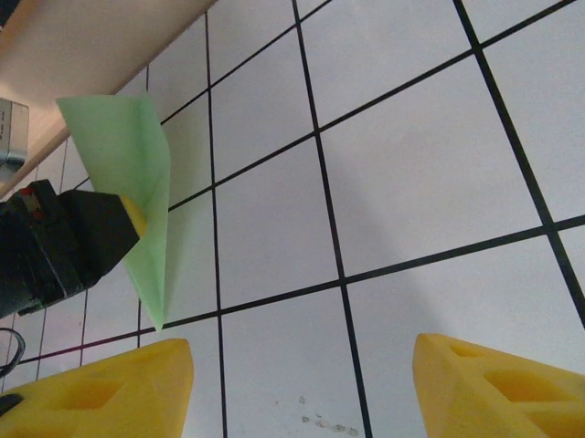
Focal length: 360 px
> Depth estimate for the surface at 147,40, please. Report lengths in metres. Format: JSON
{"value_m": 0.418}
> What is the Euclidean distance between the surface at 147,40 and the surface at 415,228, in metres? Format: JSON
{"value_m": 0.394}
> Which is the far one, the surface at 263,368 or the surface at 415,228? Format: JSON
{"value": "surface at 263,368"}
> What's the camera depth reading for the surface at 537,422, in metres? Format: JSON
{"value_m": 0.056}
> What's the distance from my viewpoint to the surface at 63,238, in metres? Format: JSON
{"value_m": 0.202}
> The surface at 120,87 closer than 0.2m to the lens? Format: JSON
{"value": false}
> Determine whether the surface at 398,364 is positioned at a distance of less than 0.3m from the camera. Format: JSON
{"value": true}
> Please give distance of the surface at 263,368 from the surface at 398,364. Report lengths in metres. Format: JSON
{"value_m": 0.086}
